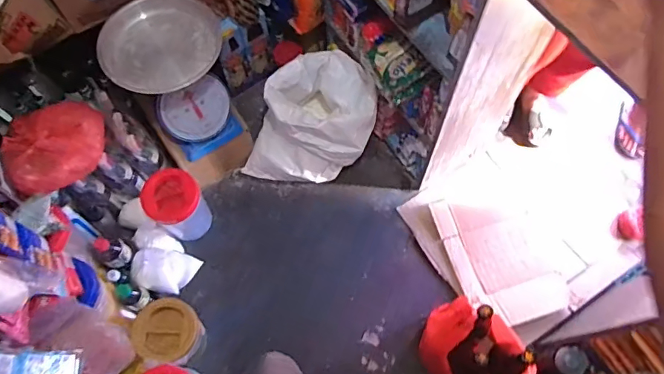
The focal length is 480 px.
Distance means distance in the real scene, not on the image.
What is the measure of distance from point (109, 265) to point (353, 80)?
85.9 cm

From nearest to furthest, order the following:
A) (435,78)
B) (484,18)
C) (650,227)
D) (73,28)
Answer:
(650,227)
(484,18)
(435,78)
(73,28)

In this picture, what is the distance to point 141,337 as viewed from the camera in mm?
1200

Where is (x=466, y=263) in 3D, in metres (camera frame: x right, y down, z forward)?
(0.418, 0.237, 1.489)

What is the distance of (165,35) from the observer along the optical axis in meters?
1.304

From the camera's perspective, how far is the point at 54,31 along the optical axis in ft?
4.274

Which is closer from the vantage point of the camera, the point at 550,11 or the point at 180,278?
the point at 550,11

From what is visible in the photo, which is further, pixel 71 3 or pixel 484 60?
pixel 71 3

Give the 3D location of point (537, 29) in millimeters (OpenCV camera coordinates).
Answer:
(470, -360, 1095)

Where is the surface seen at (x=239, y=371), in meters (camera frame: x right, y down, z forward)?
(-0.267, 0.529, 1.379)

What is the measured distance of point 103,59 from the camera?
1208mm

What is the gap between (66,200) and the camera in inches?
53.31

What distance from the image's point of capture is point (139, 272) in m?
1.389

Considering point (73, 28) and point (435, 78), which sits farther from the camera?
point (73, 28)

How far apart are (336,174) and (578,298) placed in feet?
2.651

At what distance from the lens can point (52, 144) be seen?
4.042ft

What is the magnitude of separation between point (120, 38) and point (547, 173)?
54.18 inches

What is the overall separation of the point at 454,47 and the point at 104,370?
43.43 inches

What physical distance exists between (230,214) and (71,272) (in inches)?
22.60

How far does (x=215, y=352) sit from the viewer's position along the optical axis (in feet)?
4.579

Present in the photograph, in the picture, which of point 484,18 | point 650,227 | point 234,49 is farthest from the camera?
point 234,49

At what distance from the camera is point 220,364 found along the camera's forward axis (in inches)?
54.60

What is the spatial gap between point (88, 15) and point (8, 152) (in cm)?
42.7
